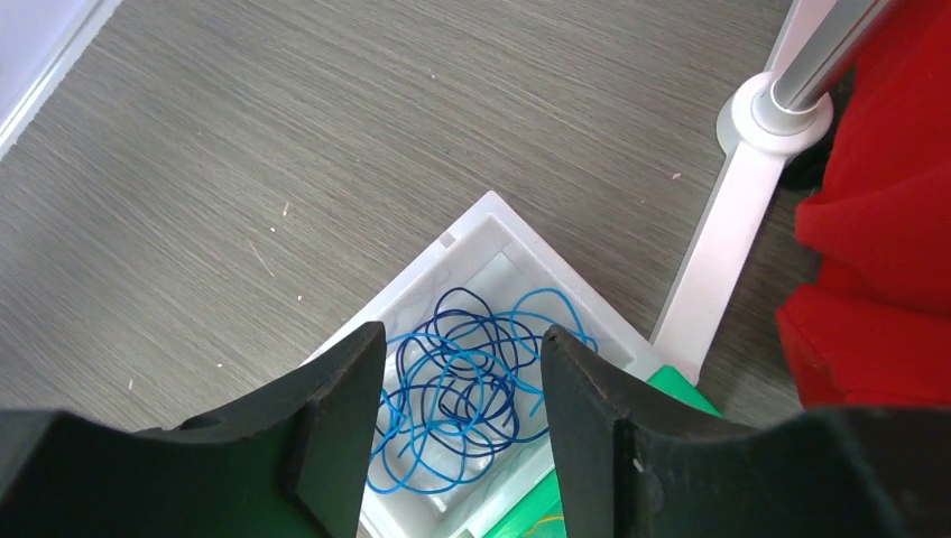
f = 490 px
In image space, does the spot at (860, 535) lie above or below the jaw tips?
below
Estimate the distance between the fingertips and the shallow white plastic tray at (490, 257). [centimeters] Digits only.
15.6
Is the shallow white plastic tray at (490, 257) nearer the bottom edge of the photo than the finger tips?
no
